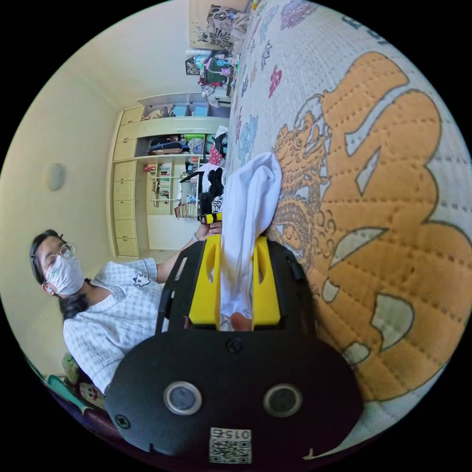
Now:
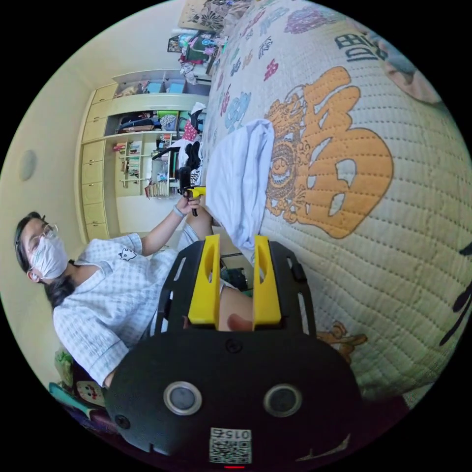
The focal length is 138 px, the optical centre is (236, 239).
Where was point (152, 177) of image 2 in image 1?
[181, 198]
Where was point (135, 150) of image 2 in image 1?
[166, 172]
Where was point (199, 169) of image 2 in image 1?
[222, 196]
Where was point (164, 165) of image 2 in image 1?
[193, 187]
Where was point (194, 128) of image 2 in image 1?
[219, 152]
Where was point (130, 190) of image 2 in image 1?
[160, 209]
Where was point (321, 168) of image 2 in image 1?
[349, 288]
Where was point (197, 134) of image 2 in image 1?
[222, 158]
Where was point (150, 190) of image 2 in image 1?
[179, 210]
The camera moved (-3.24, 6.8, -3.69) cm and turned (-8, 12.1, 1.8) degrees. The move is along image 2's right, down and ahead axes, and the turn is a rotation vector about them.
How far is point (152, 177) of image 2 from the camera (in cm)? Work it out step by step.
Same point in image 1: (181, 198)
Lens distortion: too large to triangulate
Depth by eye ≈ 225.5 cm
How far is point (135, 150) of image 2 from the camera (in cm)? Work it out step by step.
Same point in image 1: (166, 172)
Lens distortion: too large to triangulate
Depth by eye ≈ 193.0 cm
